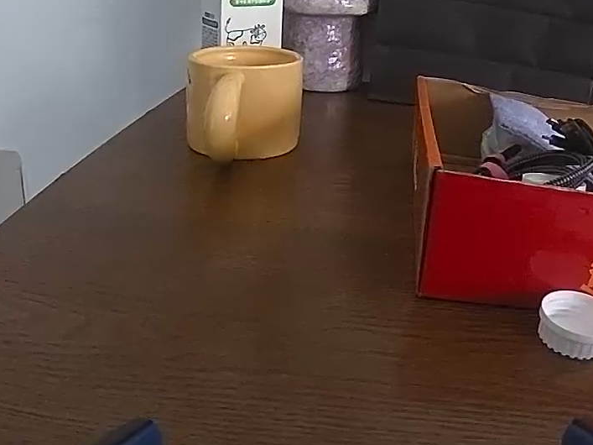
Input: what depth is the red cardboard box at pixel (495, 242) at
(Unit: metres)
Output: 0.305 metres.
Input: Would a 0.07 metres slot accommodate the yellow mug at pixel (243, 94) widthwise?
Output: No.
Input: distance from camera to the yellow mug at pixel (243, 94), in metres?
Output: 0.454 metres.
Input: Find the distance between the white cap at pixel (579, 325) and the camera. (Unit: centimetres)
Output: 29.0 centimetres.
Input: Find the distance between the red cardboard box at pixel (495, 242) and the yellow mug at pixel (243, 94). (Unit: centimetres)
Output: 24.5 centimetres.
